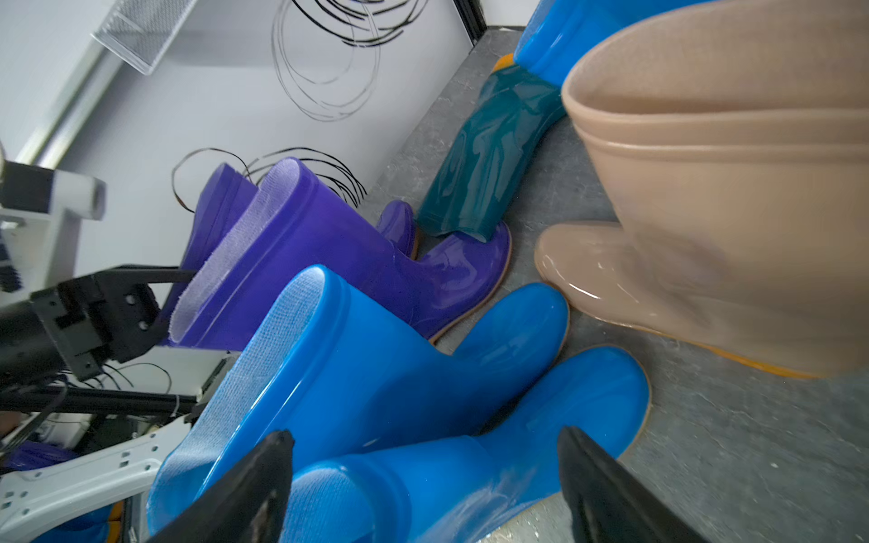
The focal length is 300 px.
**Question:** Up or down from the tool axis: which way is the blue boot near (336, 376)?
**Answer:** Shift down.

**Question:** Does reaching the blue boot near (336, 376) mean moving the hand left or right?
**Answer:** That's left.

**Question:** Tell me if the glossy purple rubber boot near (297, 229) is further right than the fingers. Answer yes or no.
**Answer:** No

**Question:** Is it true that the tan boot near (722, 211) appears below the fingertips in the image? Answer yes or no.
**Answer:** No.

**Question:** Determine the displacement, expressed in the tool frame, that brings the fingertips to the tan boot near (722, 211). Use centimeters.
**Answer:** The gripper should go 11.1 cm to the right, 5.5 cm up and 5.0 cm forward.

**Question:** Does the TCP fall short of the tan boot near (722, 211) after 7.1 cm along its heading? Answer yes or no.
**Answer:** No

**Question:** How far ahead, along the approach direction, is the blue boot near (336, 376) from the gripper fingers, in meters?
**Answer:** 0.058 m from the fingertips.

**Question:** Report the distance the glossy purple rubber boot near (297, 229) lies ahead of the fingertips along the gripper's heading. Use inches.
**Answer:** It's 5.8 in.

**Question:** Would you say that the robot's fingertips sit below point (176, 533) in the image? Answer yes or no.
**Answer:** No.

